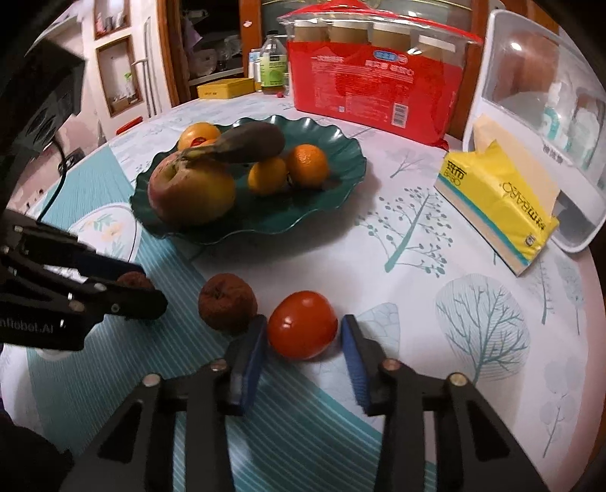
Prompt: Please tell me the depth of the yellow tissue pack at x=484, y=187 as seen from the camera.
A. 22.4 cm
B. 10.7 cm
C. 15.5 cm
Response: C

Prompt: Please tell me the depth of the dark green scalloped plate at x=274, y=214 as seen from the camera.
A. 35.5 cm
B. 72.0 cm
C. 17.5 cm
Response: C

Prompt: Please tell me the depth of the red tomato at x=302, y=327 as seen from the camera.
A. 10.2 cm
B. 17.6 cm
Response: A

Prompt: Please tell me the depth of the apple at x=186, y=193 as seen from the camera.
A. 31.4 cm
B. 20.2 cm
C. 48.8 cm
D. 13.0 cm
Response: D

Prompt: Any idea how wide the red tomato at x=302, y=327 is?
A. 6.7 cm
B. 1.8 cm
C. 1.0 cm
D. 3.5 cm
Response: D

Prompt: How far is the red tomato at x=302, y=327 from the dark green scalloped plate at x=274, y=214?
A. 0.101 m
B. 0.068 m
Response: A

